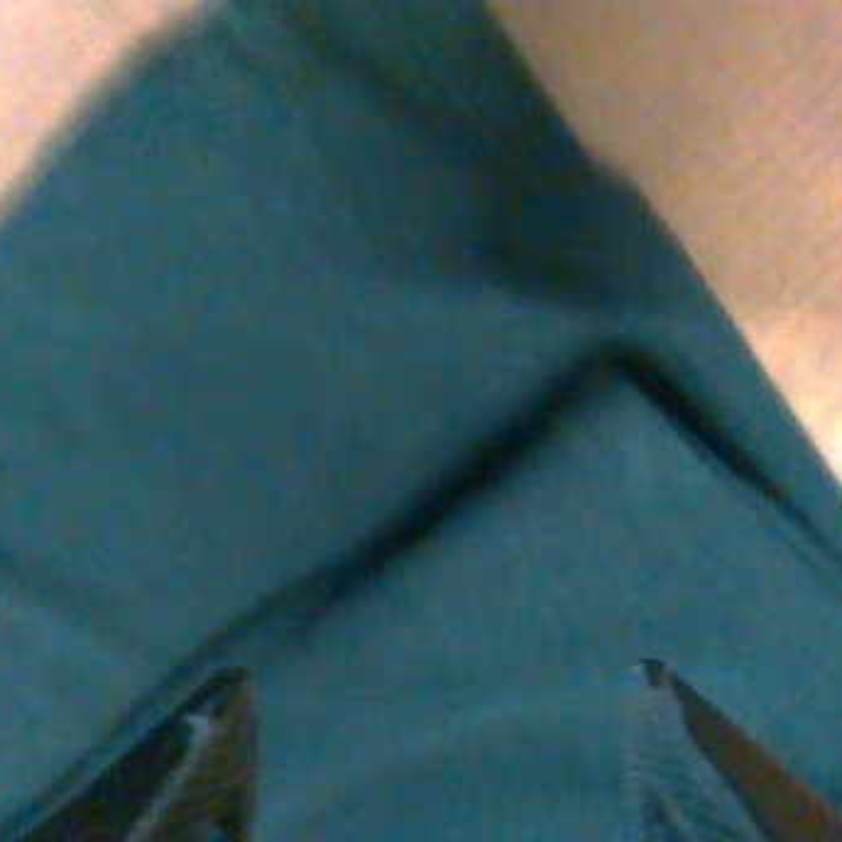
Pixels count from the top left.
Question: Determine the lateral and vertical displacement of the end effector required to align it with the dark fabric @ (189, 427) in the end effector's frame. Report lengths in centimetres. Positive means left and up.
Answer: +7.1, -2.0

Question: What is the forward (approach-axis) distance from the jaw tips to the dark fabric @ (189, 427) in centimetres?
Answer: 13.5

